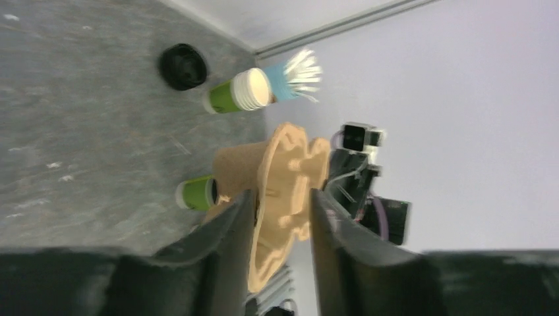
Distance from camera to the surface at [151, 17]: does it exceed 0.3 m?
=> Yep.
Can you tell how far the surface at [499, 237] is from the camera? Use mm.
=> Somewhere near 694 mm.
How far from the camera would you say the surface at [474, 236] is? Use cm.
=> It's about 71.6 cm away.
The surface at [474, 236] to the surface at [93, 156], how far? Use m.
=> roughly 0.855 m
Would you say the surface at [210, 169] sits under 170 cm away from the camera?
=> Yep.
